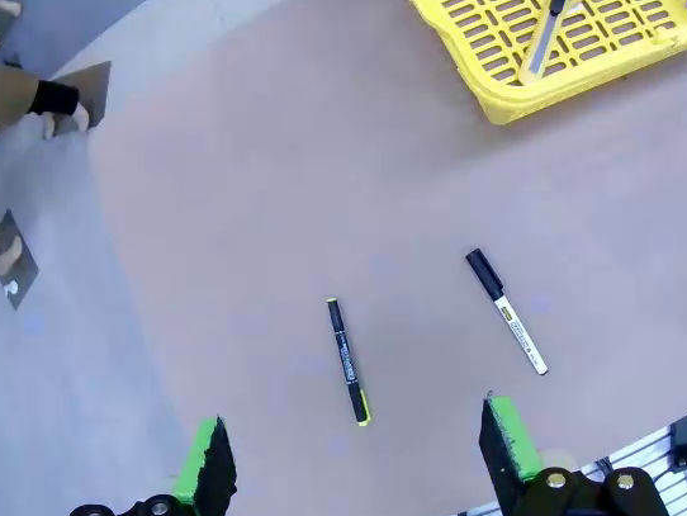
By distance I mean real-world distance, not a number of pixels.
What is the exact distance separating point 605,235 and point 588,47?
0.192 meters

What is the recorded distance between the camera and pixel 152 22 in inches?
60.81

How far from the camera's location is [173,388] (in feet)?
1.657

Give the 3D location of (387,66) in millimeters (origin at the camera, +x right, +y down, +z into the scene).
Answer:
(46, -196, 443)

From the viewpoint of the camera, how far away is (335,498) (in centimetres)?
45.8

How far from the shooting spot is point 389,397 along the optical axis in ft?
1.461

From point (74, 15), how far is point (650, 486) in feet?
7.832

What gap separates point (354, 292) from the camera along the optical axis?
1.487 feet

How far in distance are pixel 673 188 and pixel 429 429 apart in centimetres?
35.3

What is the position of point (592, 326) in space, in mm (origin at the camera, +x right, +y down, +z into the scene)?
(243, 64, 398)

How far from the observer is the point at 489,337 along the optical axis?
0.422 metres

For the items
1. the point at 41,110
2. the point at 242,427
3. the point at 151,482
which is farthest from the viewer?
the point at 151,482

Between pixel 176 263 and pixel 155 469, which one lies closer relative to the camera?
pixel 176 263

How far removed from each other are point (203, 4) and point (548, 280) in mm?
1625

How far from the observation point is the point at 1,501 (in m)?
1.871

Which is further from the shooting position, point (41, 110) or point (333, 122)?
point (41, 110)

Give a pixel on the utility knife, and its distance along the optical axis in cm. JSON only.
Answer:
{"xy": [550, 27], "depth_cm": 38.8}

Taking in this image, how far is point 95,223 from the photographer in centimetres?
160.2
